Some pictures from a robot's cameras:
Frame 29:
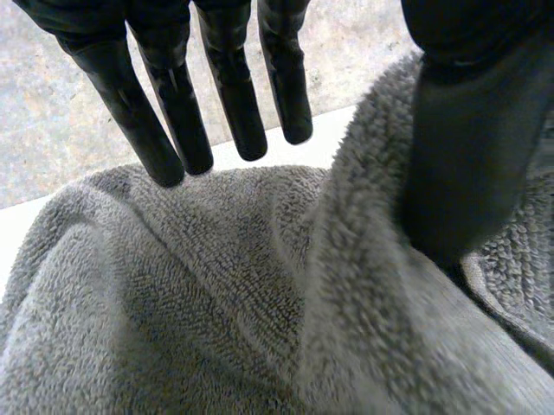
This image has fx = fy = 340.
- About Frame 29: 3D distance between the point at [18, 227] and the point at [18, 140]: 0.186 meters
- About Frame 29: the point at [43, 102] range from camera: 0.568 meters
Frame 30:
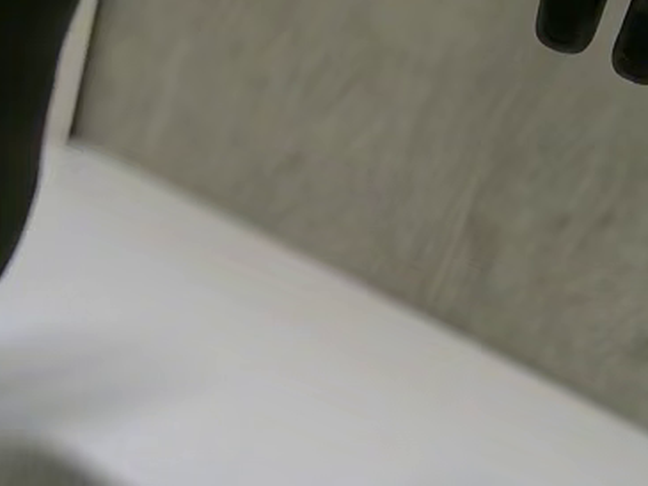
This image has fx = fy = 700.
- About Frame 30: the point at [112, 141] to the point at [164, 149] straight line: 0.094 meters
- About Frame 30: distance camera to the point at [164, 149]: 0.916 meters
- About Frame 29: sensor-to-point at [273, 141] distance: 0.628 meters
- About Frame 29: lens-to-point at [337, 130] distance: 0.606 meters
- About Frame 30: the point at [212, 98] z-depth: 0.863 meters
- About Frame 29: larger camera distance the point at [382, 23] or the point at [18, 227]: the point at [382, 23]
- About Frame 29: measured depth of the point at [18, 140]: 0.573 meters
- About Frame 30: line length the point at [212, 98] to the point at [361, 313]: 0.343 meters
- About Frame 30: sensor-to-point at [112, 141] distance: 0.962 meters
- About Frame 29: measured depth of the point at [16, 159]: 0.580 meters
